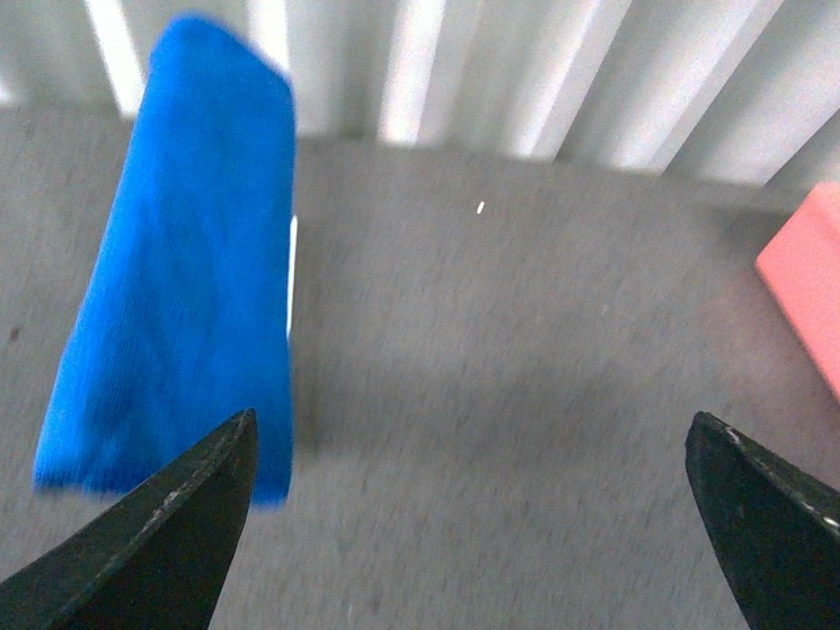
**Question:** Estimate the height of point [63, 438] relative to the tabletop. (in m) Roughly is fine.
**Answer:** Its height is 0.15m.

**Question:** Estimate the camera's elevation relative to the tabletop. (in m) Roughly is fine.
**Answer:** It's 0.36m up.

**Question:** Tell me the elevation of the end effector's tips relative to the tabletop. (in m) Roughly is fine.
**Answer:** The tips are 0.27m up.

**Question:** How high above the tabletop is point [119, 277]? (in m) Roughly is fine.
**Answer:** It's 0.15m up.

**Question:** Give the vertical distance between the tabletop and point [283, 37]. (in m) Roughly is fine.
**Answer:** It's 0.11m up.

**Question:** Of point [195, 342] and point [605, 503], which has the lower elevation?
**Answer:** Point [605, 503] is lower.

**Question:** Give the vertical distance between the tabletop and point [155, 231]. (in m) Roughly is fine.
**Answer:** Its height is 0.15m.

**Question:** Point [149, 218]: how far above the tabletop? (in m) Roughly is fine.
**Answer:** Its height is 0.15m.

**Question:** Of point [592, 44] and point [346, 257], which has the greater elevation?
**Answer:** Point [592, 44] is higher.

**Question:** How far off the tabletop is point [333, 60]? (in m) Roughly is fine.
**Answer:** Its height is 0.09m.

